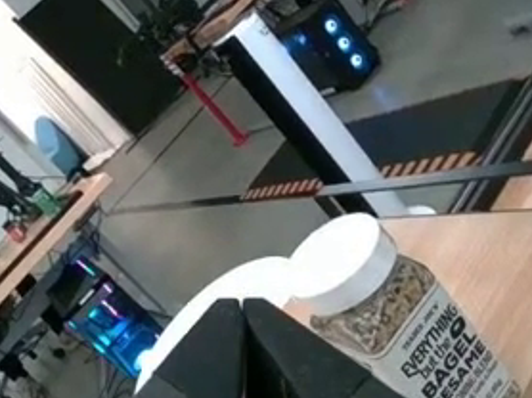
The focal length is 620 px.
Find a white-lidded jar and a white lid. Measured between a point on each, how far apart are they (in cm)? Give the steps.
White-lidded jar: at (389, 316), depth ≈ 23.1 cm
White lid: at (343, 259), depth ≈ 23.2 cm
Offset across the image ≈ 2.7 cm
Depth offset = 23.2 - 23.1 = 0.1 cm
Total distance = √(offset across the image² + depth offset²) = √(2.7² + 0.1²) = 2.7 cm
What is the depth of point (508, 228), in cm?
34.3
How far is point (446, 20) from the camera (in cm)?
333.8
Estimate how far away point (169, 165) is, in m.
4.95
